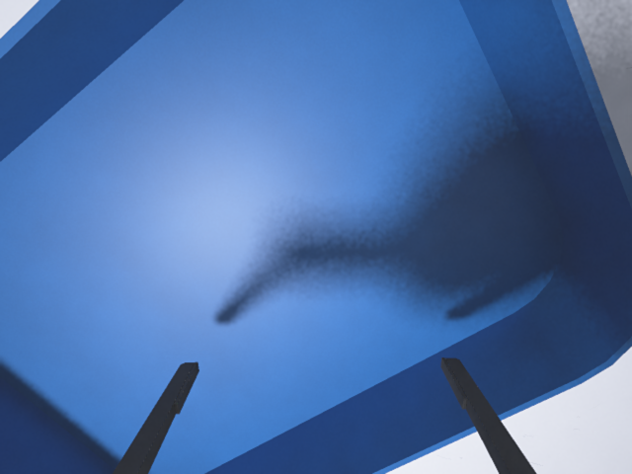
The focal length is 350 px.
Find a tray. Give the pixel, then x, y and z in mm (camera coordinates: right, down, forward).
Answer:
[298, 227], at (-8, -4, 155)

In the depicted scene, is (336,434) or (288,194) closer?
(288,194)

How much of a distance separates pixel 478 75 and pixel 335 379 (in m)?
0.156

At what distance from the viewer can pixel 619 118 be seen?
0.464 ft

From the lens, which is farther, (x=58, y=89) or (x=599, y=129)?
(x=58, y=89)

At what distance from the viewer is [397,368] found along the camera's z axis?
0.181 metres

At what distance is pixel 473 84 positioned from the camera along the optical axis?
13.4 cm

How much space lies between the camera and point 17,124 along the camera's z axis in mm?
127

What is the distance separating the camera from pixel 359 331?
17.3 cm

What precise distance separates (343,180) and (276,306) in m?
0.069

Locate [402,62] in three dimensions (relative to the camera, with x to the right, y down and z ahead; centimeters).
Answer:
(3.3, -6.7, 13.2)

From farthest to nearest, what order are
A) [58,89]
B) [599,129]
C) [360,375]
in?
[360,375]
[58,89]
[599,129]

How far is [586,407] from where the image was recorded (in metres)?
0.194

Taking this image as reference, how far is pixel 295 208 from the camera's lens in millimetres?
152

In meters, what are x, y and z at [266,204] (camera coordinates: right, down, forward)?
(-0.022, -0.014, 0.151)

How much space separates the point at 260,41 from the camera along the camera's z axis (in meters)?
0.130

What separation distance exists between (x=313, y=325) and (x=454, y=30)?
0.139m

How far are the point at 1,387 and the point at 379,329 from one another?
0.200m
